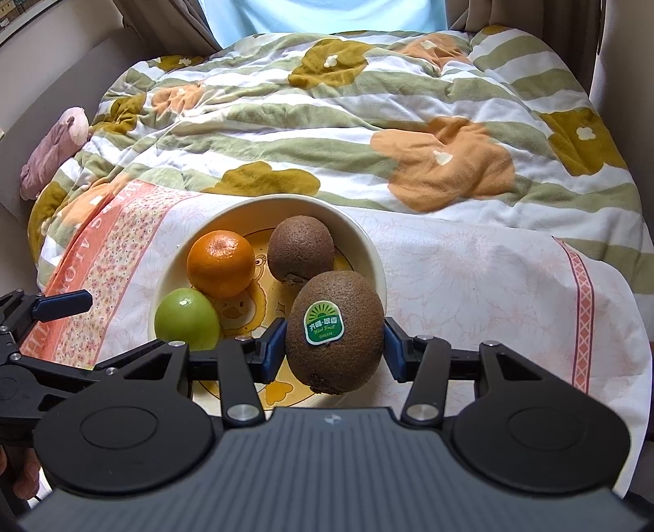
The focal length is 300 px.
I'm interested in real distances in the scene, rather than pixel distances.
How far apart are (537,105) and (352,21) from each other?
912 mm

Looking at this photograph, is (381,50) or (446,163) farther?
(381,50)

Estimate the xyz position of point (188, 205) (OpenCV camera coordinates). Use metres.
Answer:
(-0.181, -0.058, 0.355)

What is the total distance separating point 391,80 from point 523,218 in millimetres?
432

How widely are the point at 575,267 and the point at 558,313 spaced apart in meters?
0.053

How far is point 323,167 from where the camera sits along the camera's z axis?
1.907 ft

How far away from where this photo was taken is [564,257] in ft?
0.711

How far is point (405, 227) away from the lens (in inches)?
10.71

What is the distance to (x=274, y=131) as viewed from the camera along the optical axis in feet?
2.305

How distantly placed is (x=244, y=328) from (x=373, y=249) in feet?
0.401

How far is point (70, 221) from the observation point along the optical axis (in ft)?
2.176

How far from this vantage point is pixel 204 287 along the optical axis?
0.756 feet

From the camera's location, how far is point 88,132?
0.843 m

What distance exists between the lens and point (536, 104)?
58.9cm

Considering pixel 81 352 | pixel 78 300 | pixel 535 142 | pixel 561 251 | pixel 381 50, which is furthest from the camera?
pixel 381 50

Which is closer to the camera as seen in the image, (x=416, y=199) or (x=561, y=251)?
(x=561, y=251)

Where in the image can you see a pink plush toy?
(57, 151)

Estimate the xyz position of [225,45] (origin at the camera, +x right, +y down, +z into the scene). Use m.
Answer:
(-0.562, -1.088, 1.274)
